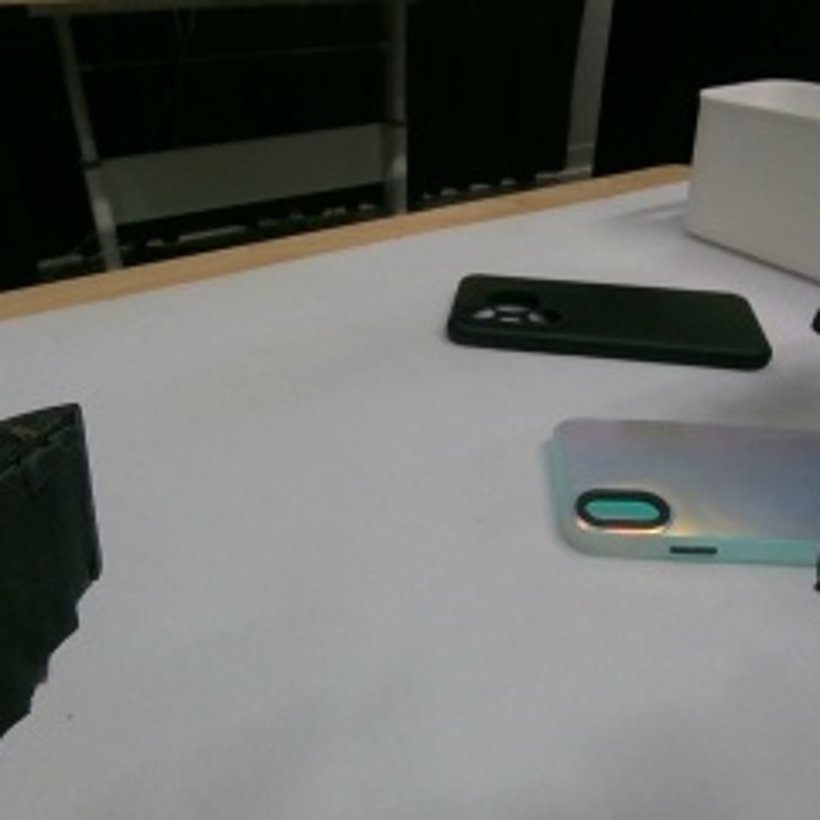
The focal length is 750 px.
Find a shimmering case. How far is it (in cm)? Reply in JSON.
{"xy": [678, 490], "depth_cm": 28.5}
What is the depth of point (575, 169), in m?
2.759
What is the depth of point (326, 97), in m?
1.912
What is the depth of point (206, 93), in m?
1.779
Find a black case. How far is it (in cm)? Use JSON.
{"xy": [637, 322], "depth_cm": 39.4}
